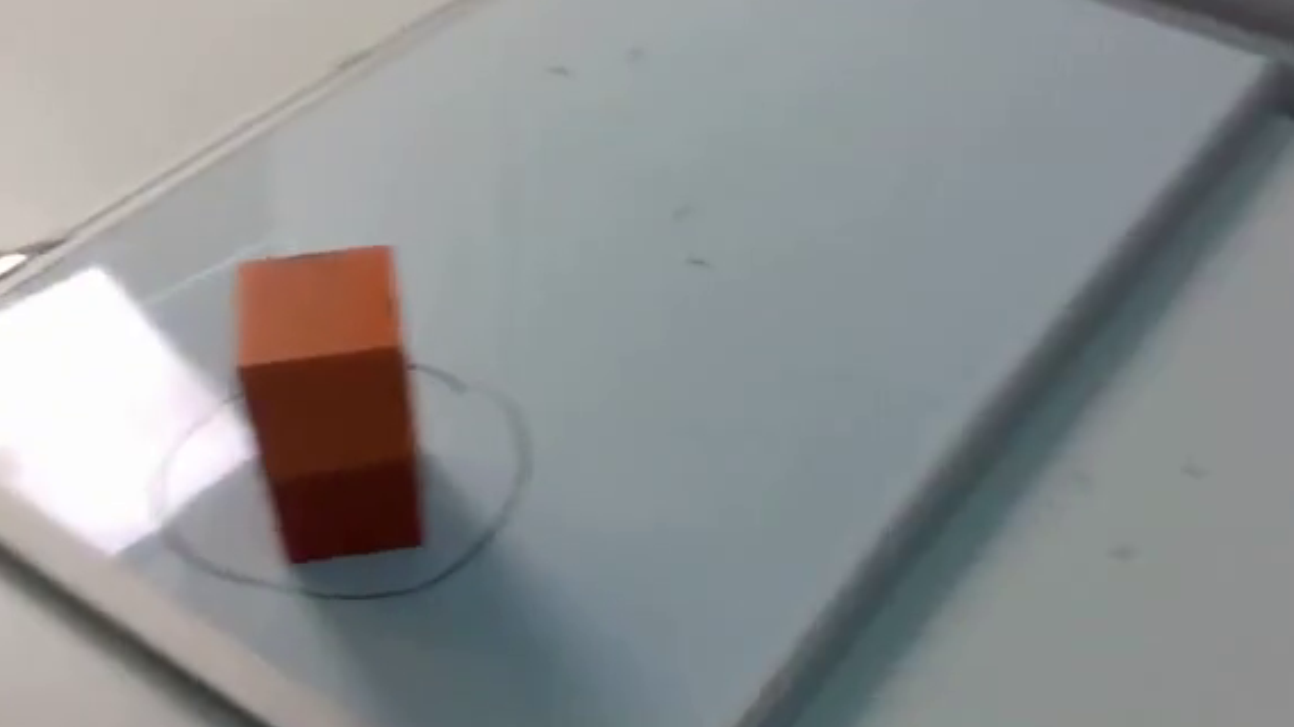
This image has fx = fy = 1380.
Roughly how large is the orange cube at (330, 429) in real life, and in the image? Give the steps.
Physical span ≈ 10.5 cm
Edges: (308, 256), (347, 553)
Apparent span = sqrt((347 - 308)^2 + (553 - 256)^2) = 300 px
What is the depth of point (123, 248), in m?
0.615
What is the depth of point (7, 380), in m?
0.559
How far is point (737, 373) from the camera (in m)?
0.556
